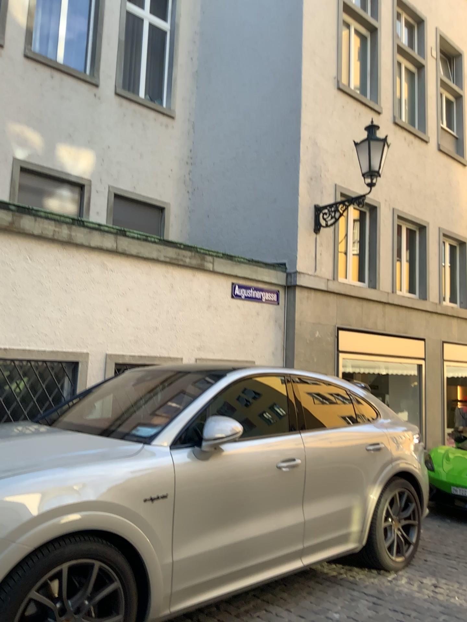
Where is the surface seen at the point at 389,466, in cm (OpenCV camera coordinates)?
(129, 134, 426)

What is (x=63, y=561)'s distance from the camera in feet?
7.64

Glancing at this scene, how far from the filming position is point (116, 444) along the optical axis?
9.55ft

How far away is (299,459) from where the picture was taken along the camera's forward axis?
11.6 feet

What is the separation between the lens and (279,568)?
3299mm

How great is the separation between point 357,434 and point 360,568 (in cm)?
111

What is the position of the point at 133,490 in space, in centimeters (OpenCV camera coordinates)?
(-50, 95, 263)

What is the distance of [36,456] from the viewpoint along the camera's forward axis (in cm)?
265

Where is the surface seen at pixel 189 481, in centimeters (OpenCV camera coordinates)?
(-24, 99, 288)

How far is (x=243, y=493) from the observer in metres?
3.15

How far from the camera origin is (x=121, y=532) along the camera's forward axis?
253 cm

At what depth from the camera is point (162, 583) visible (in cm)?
269

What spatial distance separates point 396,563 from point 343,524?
80 cm

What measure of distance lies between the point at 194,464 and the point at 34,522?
36.7 inches

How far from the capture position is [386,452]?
423 cm
